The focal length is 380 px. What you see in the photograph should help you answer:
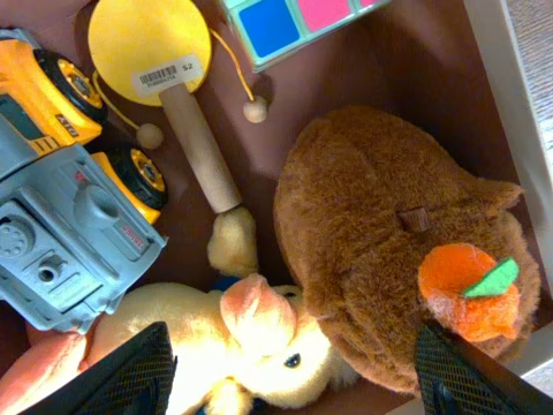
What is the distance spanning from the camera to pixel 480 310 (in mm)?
79

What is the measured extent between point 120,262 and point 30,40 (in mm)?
91

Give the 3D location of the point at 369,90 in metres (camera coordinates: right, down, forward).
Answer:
(0.045, -0.056, 0.177)

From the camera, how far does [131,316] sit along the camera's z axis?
0.15 metres

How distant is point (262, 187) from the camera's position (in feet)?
0.61

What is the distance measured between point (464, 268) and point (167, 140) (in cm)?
13.8

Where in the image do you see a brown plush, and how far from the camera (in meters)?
[389,243], 0.108 meters

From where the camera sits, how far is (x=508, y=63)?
0.10 m

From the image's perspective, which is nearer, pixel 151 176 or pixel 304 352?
pixel 304 352

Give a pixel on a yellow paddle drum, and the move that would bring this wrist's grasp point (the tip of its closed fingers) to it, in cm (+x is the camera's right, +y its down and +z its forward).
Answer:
(150,47), offset (-5.6, -10.0, 6.2)

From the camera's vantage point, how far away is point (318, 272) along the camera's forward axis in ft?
0.38

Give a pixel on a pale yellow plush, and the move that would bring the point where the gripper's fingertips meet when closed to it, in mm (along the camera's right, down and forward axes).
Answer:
[264, 347], offset (-9, 17, 41)

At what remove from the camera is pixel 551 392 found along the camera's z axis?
25.4 centimetres

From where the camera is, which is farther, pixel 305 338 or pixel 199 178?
pixel 199 178

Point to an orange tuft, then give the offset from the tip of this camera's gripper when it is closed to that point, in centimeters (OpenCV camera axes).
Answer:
(469, 293), offset (3.8, -1.5, -1.5)

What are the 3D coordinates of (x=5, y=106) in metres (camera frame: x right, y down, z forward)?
(-0.084, -0.031, 0.121)

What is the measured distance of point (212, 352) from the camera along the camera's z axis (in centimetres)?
14.7

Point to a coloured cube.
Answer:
(297, 15)

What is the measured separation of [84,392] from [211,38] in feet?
0.48

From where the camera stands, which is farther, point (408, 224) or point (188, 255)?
point (188, 255)

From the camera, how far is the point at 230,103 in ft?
0.57

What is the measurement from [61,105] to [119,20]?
0.05m
